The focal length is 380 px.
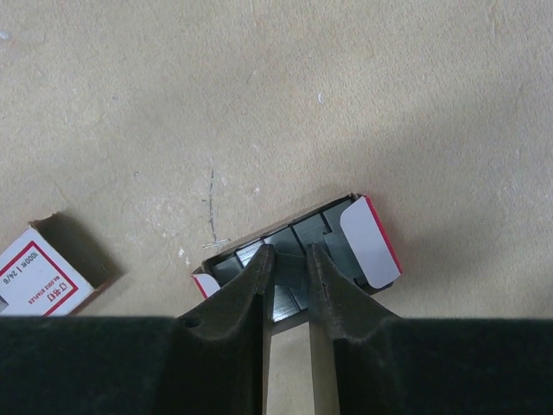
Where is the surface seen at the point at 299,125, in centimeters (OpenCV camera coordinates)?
(0.9, -3.3, 15.2)

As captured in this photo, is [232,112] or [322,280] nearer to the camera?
[322,280]

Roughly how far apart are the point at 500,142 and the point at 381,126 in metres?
0.048

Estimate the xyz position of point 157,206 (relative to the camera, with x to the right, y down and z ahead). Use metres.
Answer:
(-0.051, 0.000, 0.164)

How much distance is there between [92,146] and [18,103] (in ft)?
0.117

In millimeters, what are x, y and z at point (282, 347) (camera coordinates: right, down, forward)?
(3, 63, 168)

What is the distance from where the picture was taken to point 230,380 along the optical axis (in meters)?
0.056

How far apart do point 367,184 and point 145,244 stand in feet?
0.325

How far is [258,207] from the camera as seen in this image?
0.522 feet

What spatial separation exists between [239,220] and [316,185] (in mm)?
36

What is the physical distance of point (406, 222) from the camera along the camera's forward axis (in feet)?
0.503

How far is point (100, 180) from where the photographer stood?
0.540 ft

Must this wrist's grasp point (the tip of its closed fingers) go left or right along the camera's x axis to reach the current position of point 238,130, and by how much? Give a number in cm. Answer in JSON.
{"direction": "left", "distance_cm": 2.1}

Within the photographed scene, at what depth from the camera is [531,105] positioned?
0.141 m

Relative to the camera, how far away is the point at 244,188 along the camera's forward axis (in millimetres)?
158

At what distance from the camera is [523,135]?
14.3cm

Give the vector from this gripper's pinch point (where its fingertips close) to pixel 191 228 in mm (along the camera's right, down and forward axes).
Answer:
(-42, -9, 14)

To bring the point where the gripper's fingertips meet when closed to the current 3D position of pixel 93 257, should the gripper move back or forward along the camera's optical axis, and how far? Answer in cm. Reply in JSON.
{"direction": "forward", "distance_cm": 2.2}

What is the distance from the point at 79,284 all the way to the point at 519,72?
0.193m

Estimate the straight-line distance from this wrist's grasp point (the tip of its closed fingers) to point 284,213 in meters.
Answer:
0.018

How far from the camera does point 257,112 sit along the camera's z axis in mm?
153

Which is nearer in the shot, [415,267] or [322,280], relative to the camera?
[322,280]

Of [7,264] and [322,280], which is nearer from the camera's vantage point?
[322,280]

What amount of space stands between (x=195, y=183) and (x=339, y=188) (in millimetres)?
60

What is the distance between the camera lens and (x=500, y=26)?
13.8cm
